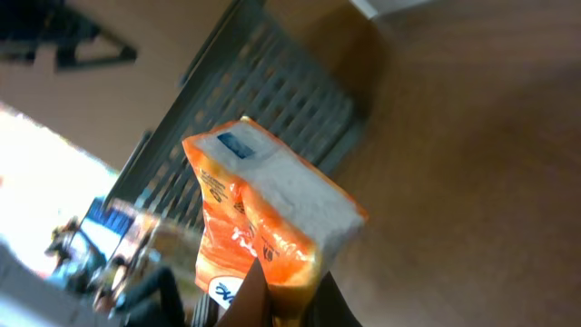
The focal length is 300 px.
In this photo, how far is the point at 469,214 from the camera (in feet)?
0.865

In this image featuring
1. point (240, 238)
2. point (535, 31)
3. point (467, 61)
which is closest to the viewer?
point (240, 238)

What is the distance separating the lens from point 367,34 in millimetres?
828

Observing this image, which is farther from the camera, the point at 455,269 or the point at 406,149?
the point at 406,149

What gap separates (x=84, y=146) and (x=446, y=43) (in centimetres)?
92.2

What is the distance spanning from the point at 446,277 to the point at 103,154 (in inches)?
36.06

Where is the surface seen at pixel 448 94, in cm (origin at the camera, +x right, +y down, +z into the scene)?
(21.2, -8.9, 38.5)

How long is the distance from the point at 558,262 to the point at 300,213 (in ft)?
0.725

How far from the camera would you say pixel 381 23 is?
0.779m

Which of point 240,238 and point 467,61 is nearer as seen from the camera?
point 240,238

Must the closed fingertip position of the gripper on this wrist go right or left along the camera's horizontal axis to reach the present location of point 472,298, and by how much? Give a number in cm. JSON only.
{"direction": "right", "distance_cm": 14.1}

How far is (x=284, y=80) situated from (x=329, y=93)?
8.0cm

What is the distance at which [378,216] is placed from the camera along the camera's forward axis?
35.9cm

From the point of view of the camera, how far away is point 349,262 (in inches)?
13.84

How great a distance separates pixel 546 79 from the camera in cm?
28.1

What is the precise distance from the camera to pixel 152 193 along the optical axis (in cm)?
48.1

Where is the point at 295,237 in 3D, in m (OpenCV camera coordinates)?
(0.002, 0.017, 0.067)

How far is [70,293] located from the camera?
1.185ft

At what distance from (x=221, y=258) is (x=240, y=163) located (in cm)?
4.0

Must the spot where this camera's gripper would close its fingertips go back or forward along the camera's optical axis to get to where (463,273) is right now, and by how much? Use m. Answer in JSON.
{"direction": "forward", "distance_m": 0.143}

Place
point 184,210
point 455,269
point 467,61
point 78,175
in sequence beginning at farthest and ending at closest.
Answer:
point 78,175
point 184,210
point 467,61
point 455,269

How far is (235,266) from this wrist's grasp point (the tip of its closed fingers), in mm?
19

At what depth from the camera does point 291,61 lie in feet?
1.431

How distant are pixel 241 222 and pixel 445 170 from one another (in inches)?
11.52

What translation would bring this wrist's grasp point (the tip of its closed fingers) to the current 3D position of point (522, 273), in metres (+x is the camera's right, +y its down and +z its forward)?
(0.166, 0.044, 0.111)

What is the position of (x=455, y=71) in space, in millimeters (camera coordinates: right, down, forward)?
(231, -125, 403)
